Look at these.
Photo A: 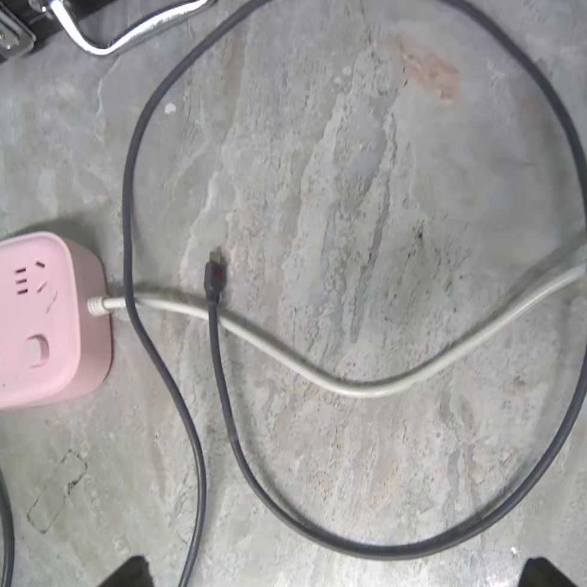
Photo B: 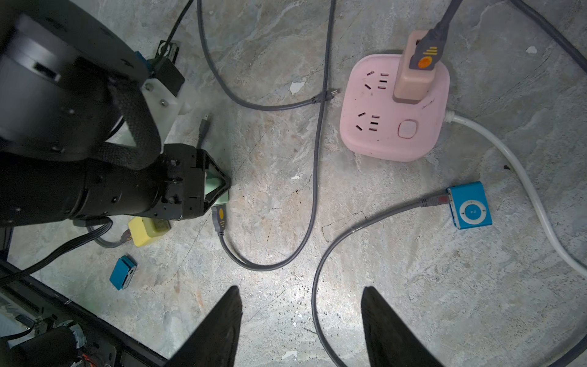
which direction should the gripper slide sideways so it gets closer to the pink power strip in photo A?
Left.
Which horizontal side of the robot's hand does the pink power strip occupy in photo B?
Right.
